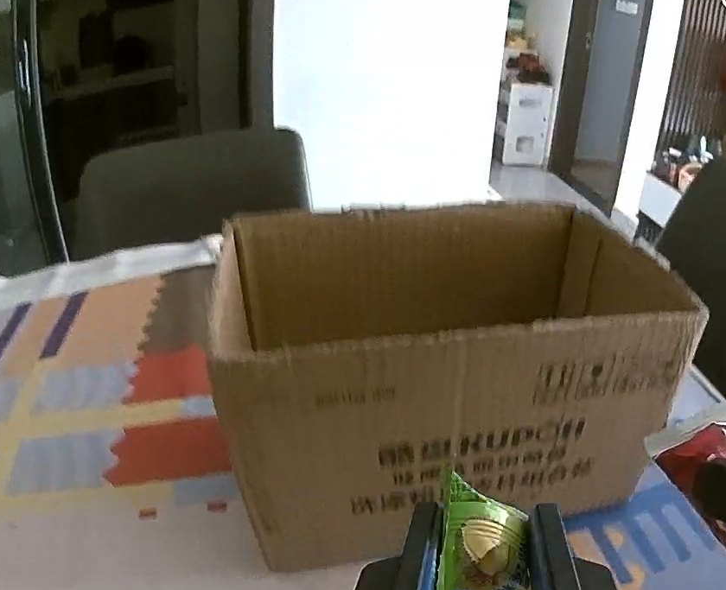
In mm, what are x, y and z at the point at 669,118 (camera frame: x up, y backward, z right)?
(922, -2173, 1409)

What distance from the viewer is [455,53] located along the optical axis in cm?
131.2

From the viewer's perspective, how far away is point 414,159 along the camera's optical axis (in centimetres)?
145.4

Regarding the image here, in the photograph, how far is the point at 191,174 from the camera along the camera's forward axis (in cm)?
76.7

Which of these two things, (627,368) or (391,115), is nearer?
(627,368)

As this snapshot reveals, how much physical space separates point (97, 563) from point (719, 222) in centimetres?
88.0

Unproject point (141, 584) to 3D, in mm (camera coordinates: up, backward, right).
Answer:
(-161, -265, -143)

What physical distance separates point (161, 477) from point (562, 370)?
0.907ft

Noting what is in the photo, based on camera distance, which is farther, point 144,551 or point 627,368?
point 144,551

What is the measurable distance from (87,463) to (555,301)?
373mm

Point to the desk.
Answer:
(17, 575)

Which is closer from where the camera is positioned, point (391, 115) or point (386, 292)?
point (386, 292)

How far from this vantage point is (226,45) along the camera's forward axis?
136.2cm

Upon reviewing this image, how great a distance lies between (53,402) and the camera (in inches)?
16.27

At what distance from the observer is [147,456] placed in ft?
1.168

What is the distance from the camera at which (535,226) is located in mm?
342

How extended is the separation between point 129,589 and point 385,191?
132.3 centimetres

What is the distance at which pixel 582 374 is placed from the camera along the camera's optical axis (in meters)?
0.221

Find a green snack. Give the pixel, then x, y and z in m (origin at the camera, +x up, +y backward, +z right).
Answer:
(480, 549), at (-0.051, -0.096, 0.022)
